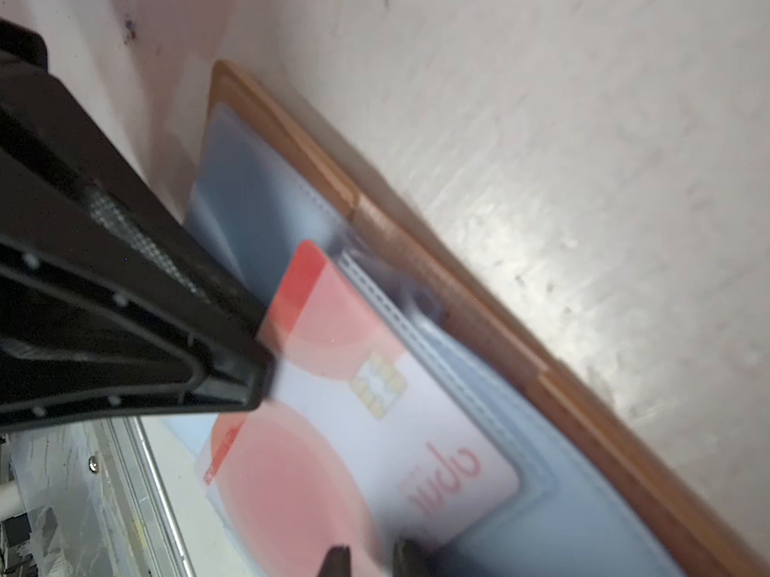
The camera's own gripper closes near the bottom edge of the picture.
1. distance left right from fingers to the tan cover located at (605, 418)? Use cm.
3.4 cm right.
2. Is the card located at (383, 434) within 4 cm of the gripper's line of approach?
Yes.
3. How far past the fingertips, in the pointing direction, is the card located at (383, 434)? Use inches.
Roughly 0.3 in.
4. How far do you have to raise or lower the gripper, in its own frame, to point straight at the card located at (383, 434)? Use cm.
2.6 cm up.
